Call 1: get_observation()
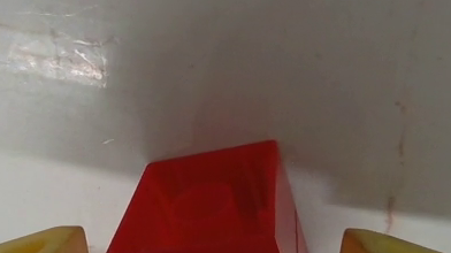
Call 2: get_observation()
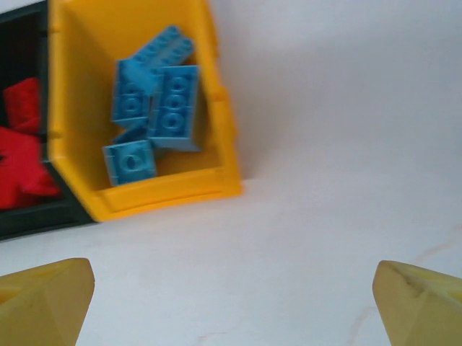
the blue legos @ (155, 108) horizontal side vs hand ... left
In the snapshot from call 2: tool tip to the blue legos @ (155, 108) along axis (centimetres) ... 15.1
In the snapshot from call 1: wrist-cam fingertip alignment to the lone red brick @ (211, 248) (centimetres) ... left 0.1, then up 1.1
